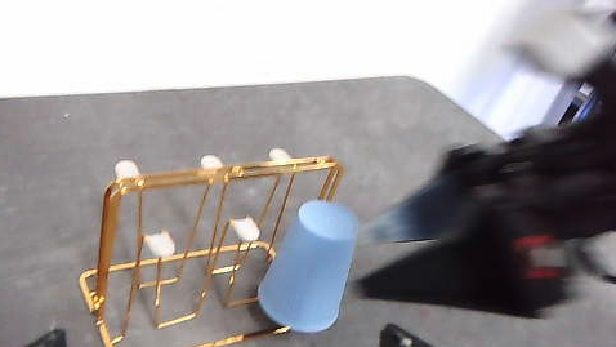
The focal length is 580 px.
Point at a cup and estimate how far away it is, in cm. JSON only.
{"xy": [304, 281], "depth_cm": 53.9}
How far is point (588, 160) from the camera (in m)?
0.302
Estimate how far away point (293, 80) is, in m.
1.062
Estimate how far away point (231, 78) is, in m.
1.001
